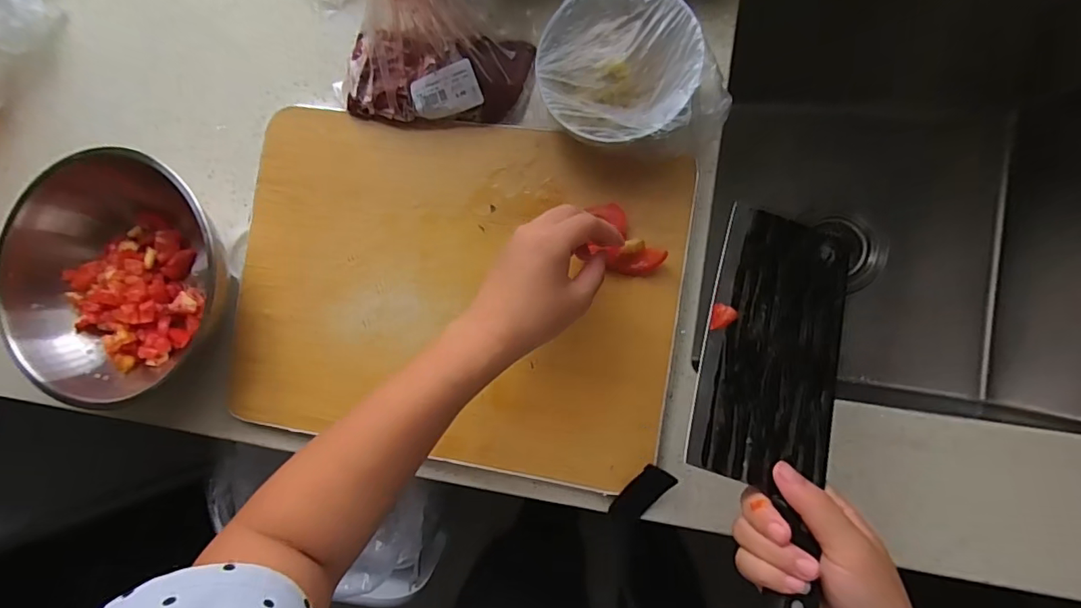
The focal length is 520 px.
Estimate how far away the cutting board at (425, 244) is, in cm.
45.5
